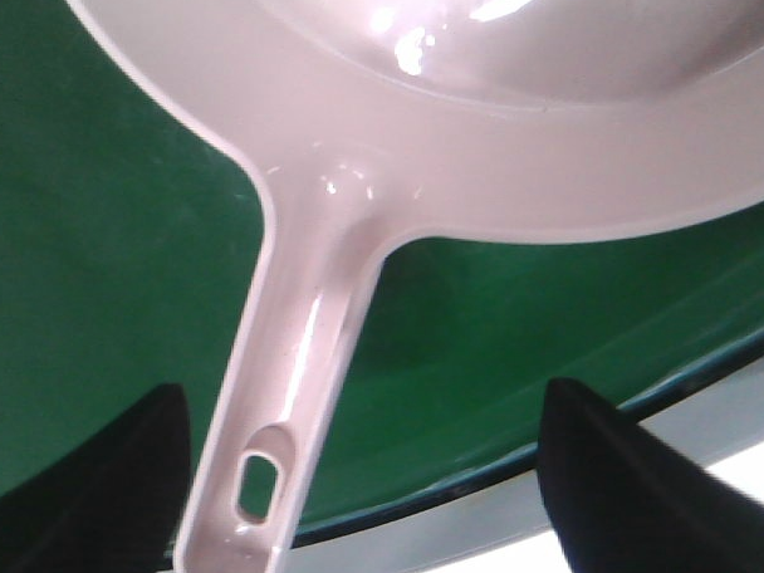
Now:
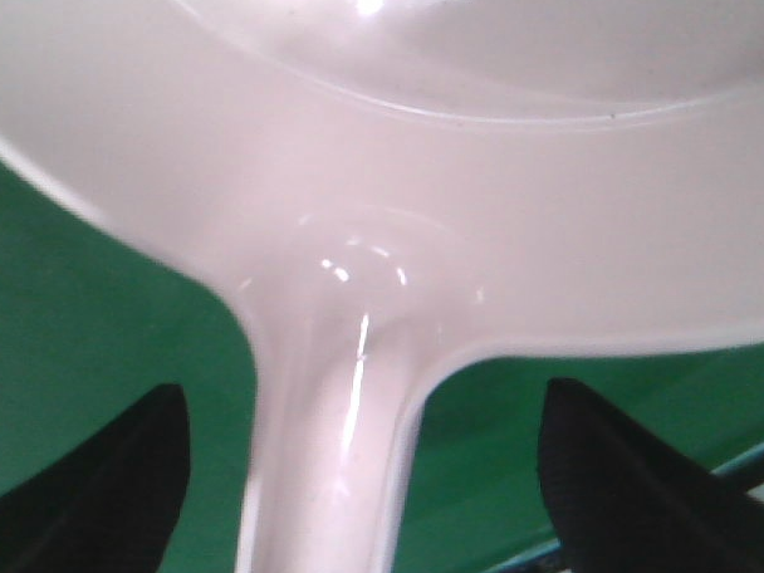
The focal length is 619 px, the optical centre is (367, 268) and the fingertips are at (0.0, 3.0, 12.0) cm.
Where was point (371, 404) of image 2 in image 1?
[337, 281]
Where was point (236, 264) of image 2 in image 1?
[268, 158]
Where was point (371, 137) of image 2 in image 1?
[369, 98]
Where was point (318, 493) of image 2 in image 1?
[289, 350]
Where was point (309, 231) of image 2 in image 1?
[318, 153]
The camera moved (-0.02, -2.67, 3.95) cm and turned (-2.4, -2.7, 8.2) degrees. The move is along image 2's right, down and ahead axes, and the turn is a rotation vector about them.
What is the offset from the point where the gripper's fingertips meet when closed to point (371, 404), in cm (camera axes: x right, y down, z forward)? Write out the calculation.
Match in image 1: (337, 281)
Lens distortion: small
Corrected for the turn = (337, 281) rotated by (2.4, 2.7, -8.2) degrees = (366, 257)
Parallax in y = 257 - 404 = -147 px
Pixels from centre = 257 - 268 = -11 px
Depth = (focal length * move down - pixels from centre * move ahead) / parallax = (619 * (-2.67) - (-11) * 3.95) / (-147) = (-1652.73 - (-43.45)) / (-147) = -1609.28 / (-147) = 10.9 cm
Right of the camera = (x - centre x) * depth / focal length = (371 - 367) * 10.9 / 619 = 0.1 cm
Down from the camera = (y - centre y) * depth / focal length = (404 - 268) * 10.9 / 619 = 2.4 cm
Offset = (right, down, depth) - fingertips = (0.1, 2.4, 10.9) - (0.0, 3.0, 12.0) = (0.1, -0.6, -1.1) cm
If I closed now, would that point be between the fingertips? yes
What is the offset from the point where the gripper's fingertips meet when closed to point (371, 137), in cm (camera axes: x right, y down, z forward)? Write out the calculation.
Match in image 1: (369, 98)
Lens distortion: small
Corrected for the turn = (369, 98) rotated by (2.4, 2.7, -8.2) degrees = (372, 69)
Parallax in y = 69 - 137 = -68 px
Pixels from centre = 69 - 268 = -199 px
Depth = (focal length * move down - pixels from centre * move ahead) / parallax = (619 * (-2.67) - (-199) * 3.95) / (-68) = (-1652.73 - (-786.05)) / (-68) = -866.68 / (-68) = 12.7 cm
Right of the camera = (x - centre x) * depth / focal length = (371 - 367) * 12.7 / 619 = 0.1 cm
Down from the camera = (y - centre y) * depth / focal length = (137 - 268) * 12.7 / 619 = -2.7 cm
Offset = (right, down, depth) - fingertips = (0.1, -2.7, 12.7) - (0.0, 3.0, 12.0) = (0.1, -5.7, 0.7) cm
If I closed now, would that point be between the fingertips? no
